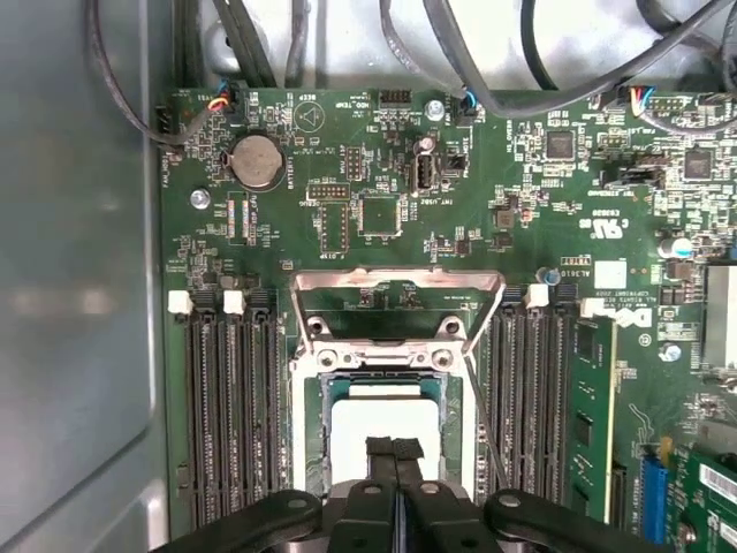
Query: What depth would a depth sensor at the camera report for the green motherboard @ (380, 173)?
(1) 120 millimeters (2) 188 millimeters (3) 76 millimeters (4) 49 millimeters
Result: 2
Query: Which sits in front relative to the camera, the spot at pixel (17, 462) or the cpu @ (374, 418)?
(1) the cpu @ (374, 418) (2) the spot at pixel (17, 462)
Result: 2
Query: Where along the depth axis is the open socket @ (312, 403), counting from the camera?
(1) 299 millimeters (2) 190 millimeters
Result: 2
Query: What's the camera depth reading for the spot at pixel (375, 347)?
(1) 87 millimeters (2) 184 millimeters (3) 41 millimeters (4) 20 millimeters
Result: 2
